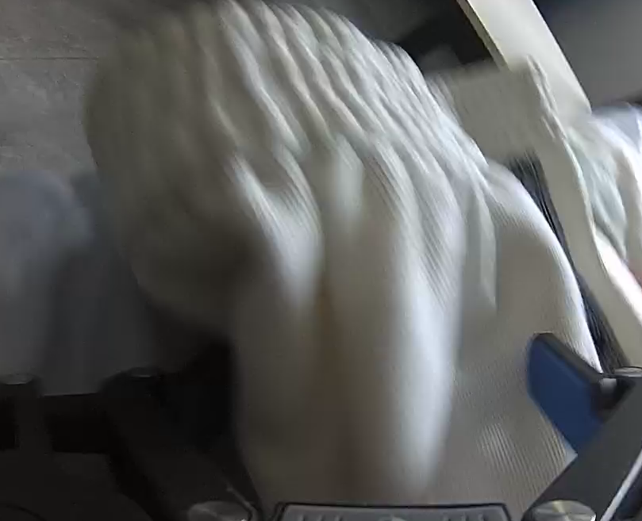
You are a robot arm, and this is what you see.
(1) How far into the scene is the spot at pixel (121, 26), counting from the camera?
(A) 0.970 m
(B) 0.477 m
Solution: A
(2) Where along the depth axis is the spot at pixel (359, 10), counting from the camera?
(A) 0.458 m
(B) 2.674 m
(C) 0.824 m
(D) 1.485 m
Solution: D
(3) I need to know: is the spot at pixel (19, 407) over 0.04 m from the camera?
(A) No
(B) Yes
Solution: B
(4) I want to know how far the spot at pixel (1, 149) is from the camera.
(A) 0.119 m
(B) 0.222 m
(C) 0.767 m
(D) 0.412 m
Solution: C
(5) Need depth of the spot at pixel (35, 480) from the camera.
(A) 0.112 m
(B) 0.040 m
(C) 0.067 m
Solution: C
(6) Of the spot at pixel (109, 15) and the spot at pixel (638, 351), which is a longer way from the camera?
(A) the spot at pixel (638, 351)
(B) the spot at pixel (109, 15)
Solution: B
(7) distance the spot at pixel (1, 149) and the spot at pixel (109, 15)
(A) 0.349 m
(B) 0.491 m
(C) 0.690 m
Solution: A
